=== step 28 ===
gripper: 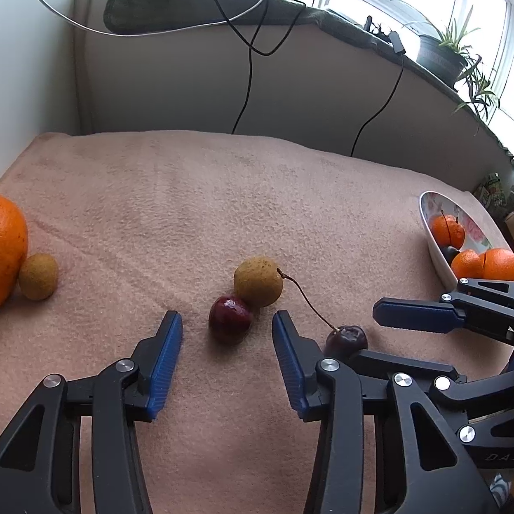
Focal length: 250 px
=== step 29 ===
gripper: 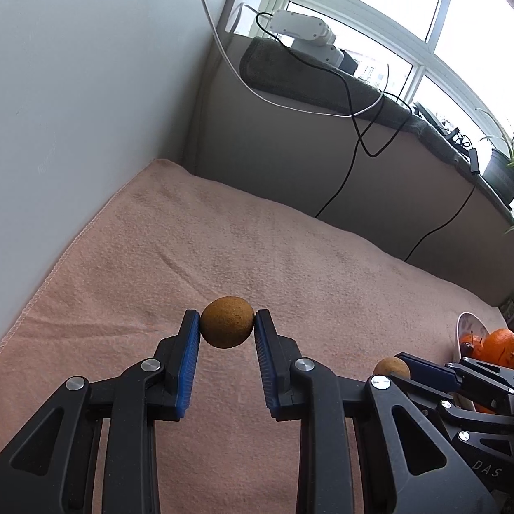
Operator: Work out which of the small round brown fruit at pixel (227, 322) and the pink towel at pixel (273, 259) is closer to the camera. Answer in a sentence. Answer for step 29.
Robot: The small round brown fruit sits closer.
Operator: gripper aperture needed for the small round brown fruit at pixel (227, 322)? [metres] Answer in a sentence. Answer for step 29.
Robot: That'd be about 0.025 m.
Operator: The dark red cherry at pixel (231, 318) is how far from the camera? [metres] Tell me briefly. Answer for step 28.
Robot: Roughly 0.116 m.
